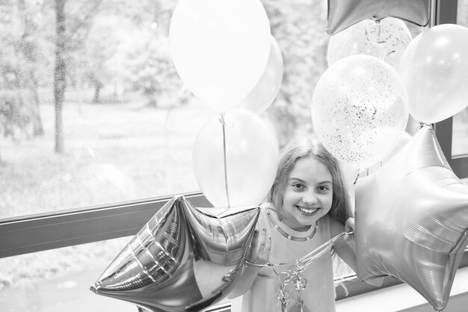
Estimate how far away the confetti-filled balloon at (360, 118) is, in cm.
98.3
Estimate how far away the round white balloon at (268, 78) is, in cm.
117.2
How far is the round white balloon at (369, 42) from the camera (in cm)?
122.1
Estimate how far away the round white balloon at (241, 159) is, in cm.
104.6
